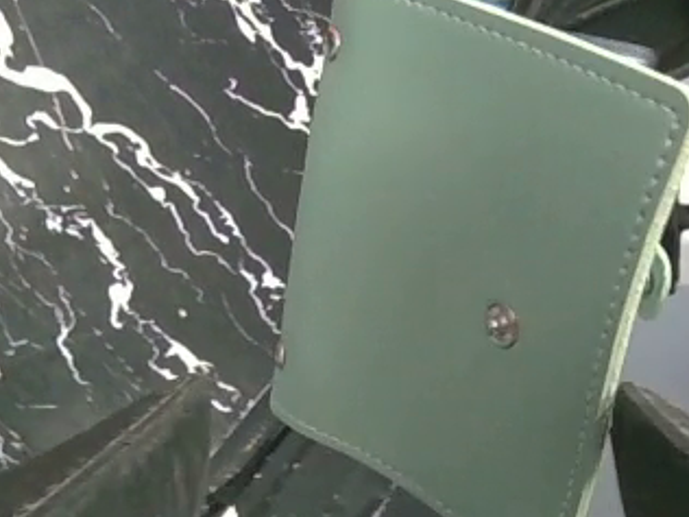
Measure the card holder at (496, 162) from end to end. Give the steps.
Physical size ≈ 9.3 cm
Opposite edges: (417, 495), (527, 19)
Size in the image = sqrt((527 - 417)^2 + (495 - 19)^2) = 489 px
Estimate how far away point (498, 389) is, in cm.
15.5
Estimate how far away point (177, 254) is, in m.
0.403
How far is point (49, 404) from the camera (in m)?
0.342
